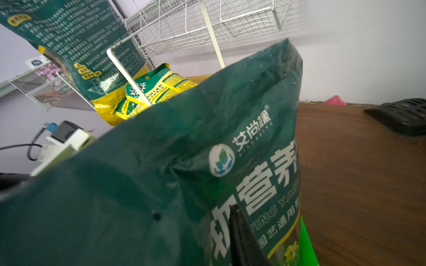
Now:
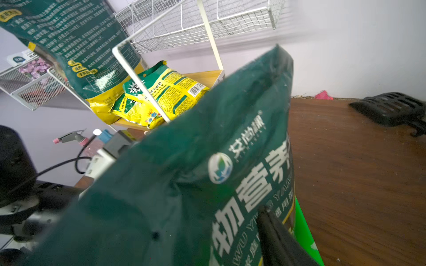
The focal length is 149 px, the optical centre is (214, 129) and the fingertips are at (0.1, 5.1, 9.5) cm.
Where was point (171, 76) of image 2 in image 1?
[172, 79]
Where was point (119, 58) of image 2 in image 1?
[113, 59]
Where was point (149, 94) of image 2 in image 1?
[145, 97]
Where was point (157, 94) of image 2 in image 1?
[156, 97]
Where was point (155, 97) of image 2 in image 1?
[154, 99]
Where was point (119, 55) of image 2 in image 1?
[112, 55]
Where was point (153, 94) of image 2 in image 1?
[152, 97]
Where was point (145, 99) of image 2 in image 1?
[144, 102]
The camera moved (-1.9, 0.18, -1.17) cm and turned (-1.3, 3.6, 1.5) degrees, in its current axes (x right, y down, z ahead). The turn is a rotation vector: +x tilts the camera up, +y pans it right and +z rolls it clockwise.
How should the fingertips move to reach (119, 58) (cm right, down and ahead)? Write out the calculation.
In image 1: (113, 59)
Lens distortion: small
Corrected for the turn = (113, 59) rotated by (1.3, -3.6, -1.5) degrees = (95, 54)
Parallax in x = 95 - 119 = -24 px
Pixels from centre = 95 - 214 = -119 px
Depth = (focal length · move right - pixels from centre · move ahead) / parallax = (149 · (-1.9) - (-119) · (-1.17)) / (-24) = (-283.1 - 139.23) / (-24) = -422.33 / (-24) = 17.6 cm
Right of the camera ≈ -11.2 cm
Down from the camera ≈ -7.8 cm
From the fingertips = (right, down, depth) - fingertips = (-11.2, -7.8, 17.6) - (0.1, 5.1, 9.5) = (-11.3, -12.9, 8.1) cm
Would the fingertips close on that exact spot? no
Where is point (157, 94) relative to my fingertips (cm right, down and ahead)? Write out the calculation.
In image 1: (156, 97)
Lens distortion: small
Corrected for the turn = (156, 97) rotated by (1.3, -3.6, -1.5) degrees = (144, 94)
Parallax in x = 144 - 157 = -13 px
Pixels from centre = 144 - 214 = -70 px
Depth = (focal length · move right - pixels from centre · move ahead) / parallax = (149 · (-1.9) - (-70) · (-1.17)) / (-13) = (-283.1 - 81.9) / (-13) = -365 / (-13) = 28.1 cm
Right of the camera ≈ -10.7 cm
Down from the camera ≈ -6.1 cm
From the fingertips = (right, down, depth) - fingertips = (-10.7, -6.1, 28.1) - (0.1, 5.1, 9.5) = (-10.8, -11.2, 18.6) cm
Would the fingertips close on that exact spot? no
